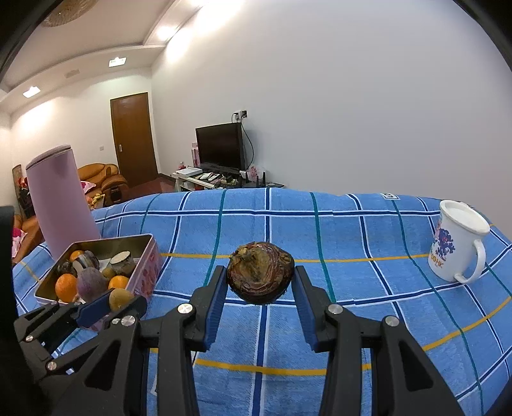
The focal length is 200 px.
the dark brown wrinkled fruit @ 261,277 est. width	4 cm
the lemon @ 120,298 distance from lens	13 cm
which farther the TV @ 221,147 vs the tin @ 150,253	the TV
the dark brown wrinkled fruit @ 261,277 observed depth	10 cm
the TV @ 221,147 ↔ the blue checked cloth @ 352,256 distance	184 cm
